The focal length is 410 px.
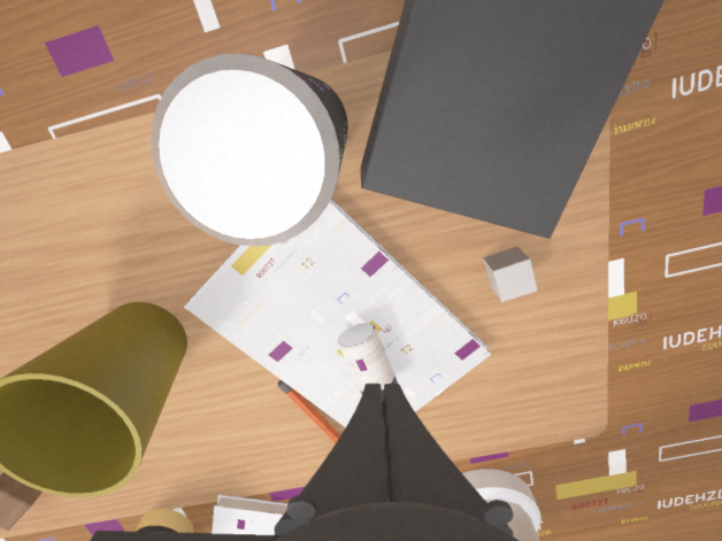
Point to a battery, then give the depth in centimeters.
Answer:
(366,356), 25.7 centimeters

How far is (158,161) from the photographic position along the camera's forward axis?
115mm

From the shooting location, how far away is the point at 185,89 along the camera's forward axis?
107mm

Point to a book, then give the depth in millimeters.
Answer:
(325,299), 270 millimeters

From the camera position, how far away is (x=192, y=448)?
33.3 cm

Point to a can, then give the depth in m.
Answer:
[248, 147], 0.112 m

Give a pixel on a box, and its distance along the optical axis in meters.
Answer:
(500, 101), 0.178 meters

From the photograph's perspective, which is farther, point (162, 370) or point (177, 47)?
point (162, 370)

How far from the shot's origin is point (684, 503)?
363 millimetres

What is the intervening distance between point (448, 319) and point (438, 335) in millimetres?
14

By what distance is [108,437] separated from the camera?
0.25m

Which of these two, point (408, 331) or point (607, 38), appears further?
point (408, 331)

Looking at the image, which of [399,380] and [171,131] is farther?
[399,380]

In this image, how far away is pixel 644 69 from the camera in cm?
22.8

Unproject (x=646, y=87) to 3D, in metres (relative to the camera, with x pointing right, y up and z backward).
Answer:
(0.159, 0.101, -0.232)

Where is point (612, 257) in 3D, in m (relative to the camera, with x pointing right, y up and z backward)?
(0.164, 0.008, -0.271)

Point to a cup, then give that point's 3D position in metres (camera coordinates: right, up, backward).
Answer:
(77,424), at (-0.171, -0.093, -0.248)

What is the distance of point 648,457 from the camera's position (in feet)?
1.12

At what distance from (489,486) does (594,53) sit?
1.005ft

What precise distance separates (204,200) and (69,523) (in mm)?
410

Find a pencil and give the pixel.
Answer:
(309, 410)

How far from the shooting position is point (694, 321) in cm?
29.1

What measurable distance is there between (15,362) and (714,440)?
54.2 cm
